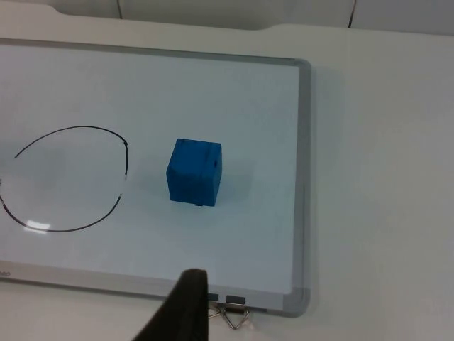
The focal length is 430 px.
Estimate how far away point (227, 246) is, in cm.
43.4
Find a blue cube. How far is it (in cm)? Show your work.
Position in the image: (195, 170)
Opposite edges: (190, 203), (198, 140)
Apparent size = √((198 − 190)² + (203 − 140)²) = 64 px
Physical size ≈ 6.8 cm
Distance from the camera = focal length × physical size ÷ apparent size = 430 × 6.8 ÷ 64 = 45.7 cm
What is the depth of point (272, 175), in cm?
49.5
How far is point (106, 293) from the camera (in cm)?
40.8
